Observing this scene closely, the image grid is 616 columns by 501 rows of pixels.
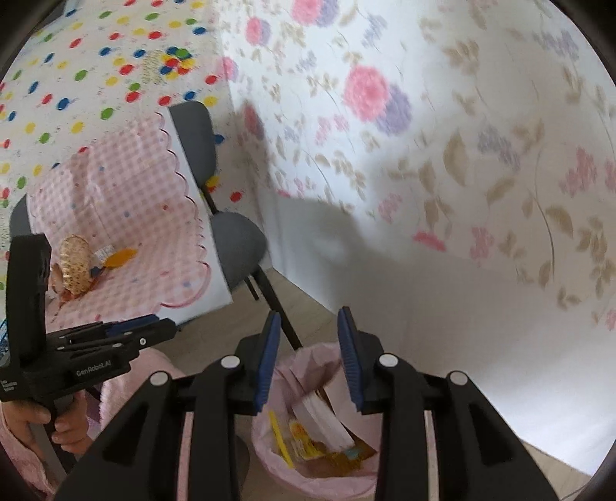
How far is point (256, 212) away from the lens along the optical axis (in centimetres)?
99.2

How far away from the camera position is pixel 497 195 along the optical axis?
0.808ft

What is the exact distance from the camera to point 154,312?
0.917 ft

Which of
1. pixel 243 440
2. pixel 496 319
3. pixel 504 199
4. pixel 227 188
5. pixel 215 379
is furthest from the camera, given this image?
pixel 227 188

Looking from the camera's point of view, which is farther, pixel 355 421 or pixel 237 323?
pixel 237 323

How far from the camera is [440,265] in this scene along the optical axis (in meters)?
0.389

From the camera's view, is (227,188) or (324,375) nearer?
(324,375)

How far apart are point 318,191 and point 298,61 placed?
1.128 feet

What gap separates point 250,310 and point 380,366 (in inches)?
36.58

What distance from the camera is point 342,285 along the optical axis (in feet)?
2.319

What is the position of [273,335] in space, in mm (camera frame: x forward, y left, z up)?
(96, 14, -32)

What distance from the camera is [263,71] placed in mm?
517

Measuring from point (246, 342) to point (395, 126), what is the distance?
0.394 metres

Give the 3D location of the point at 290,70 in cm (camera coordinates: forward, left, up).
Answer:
(44.3, 4.0, 46.2)

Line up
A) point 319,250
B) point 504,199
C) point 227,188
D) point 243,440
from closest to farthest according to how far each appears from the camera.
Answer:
point 504,199 < point 243,440 < point 319,250 < point 227,188

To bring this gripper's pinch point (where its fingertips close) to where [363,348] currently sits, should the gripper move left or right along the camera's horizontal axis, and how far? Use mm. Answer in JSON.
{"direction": "right", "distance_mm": 20}

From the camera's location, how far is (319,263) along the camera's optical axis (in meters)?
0.764

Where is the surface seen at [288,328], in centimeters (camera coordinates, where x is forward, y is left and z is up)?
(41.1, 3.4, -12.2)

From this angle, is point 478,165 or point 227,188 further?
point 227,188

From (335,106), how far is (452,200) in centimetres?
29.5

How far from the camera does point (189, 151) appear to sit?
1.723 feet

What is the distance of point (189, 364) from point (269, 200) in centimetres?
68.9

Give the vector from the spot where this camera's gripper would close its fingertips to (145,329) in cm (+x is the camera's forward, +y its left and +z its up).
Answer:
(2.5, 13.2, -2.0)

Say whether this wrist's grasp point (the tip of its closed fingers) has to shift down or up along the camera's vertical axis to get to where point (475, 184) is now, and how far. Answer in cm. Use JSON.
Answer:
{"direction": "up", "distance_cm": 14.7}

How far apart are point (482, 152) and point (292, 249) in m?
0.718

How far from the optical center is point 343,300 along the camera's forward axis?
742 millimetres

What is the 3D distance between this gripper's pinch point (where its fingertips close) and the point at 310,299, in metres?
0.810
